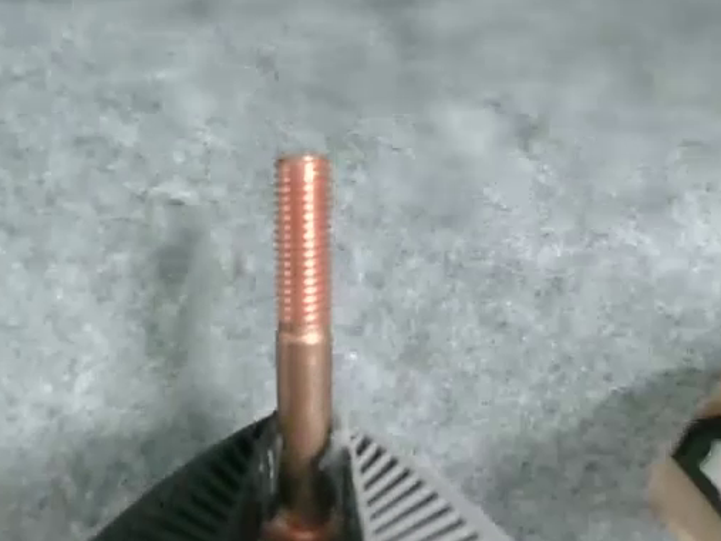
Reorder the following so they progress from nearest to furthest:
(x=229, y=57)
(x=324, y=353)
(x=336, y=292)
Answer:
(x=324, y=353)
(x=229, y=57)
(x=336, y=292)

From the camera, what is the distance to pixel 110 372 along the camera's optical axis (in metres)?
0.167

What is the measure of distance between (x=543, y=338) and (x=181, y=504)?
103 millimetres

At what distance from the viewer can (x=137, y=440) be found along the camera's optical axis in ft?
0.576

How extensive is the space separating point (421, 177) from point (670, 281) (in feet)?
0.211

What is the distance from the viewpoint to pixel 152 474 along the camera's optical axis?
18.0 centimetres

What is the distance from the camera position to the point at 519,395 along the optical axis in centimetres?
17.1

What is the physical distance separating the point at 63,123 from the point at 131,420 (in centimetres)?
8.0

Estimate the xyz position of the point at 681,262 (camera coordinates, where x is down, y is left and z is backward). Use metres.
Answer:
(-0.002, -0.074, -0.154)

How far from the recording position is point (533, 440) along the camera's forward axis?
6.95 inches

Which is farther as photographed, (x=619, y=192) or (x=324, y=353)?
(x=619, y=192)

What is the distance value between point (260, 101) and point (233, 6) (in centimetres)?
1.9

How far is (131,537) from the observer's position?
0.084 metres

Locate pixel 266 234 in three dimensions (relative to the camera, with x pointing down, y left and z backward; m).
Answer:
(-0.009, 0.022, -0.153)

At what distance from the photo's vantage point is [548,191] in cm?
14.8

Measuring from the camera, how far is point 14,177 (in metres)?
0.147

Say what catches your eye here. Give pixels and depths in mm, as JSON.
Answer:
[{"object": "copper bolt", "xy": [303, 325], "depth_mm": 107}]

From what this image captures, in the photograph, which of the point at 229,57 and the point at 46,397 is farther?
the point at 46,397
